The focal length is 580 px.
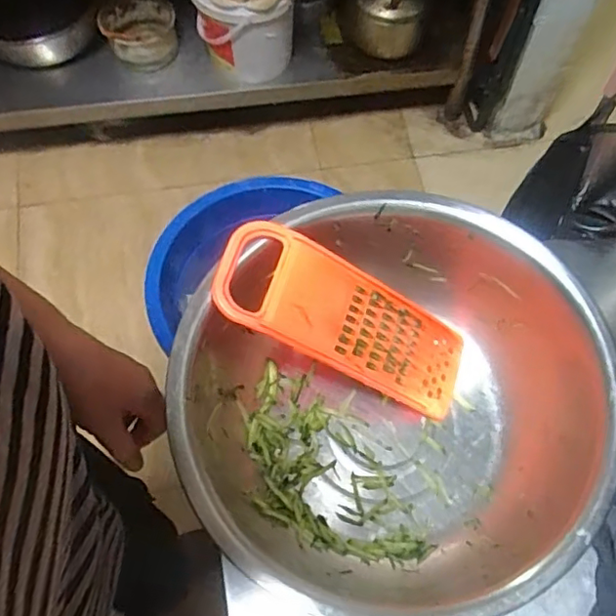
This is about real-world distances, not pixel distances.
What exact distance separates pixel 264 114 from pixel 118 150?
0.433 m

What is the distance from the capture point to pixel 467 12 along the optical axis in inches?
62.30

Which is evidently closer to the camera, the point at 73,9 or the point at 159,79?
the point at 159,79

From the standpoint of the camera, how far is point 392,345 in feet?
1.658

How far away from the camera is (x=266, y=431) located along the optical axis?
20.49 inches

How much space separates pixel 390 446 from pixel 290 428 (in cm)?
9.4

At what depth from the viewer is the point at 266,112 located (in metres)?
1.732

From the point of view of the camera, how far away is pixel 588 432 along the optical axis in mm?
438

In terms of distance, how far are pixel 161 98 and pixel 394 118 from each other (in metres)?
0.694

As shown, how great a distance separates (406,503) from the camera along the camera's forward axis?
1.633ft

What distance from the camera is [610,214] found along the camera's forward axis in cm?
61.1

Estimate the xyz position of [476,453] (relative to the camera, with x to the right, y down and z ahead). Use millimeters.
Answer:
(156, 135, 515)

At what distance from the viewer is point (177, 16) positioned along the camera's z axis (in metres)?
1.664

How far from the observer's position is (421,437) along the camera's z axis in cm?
52.5

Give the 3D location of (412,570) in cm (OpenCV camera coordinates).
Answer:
(8.6, 21.5, 45.1)

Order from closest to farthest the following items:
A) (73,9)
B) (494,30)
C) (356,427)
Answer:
(356,427), (494,30), (73,9)

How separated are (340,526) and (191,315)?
0.720 ft

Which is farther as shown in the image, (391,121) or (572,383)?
(391,121)

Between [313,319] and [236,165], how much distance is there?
136.6cm

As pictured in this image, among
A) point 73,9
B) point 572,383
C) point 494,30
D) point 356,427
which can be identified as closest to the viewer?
point 572,383

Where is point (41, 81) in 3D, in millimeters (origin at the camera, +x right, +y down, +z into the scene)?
(-695, -585, 1653)

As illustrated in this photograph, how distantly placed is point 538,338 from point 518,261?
75 millimetres

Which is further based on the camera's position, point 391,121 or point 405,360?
point 391,121
